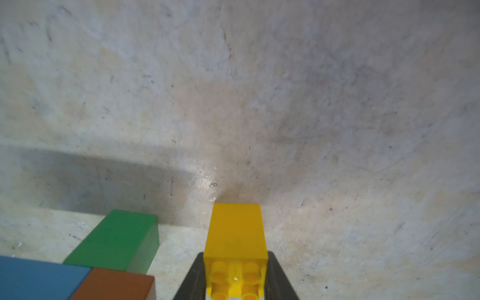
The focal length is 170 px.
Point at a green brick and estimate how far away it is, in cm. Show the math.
Location: (117, 239)
Opposite edges: (109, 268), (116, 209)
Apparent size = √((116 - 109)² + (268 - 209)²) = 59 px
Real size ≈ 3.8 cm
Distance = focal length · real size / apparent size = 170 · 3.8 / 59 = 10.9 cm
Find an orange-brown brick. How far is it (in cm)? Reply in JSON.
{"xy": [114, 284], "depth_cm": 8.3}
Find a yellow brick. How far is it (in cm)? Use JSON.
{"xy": [235, 234], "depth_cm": 9.5}
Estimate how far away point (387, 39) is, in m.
0.076
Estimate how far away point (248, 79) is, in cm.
8.4
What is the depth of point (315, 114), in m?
0.091
